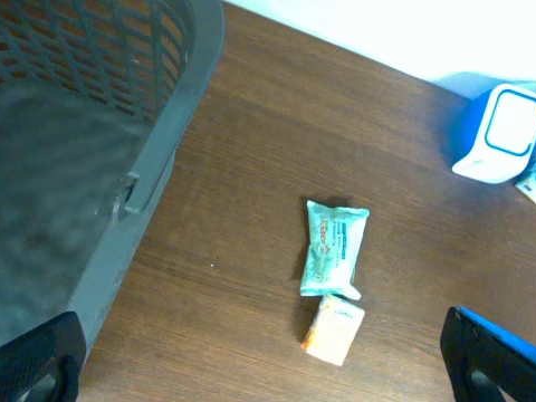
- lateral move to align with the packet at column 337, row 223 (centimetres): right by 9.7
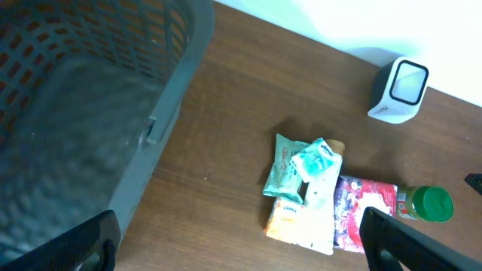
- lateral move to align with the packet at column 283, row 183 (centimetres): right by 7.9
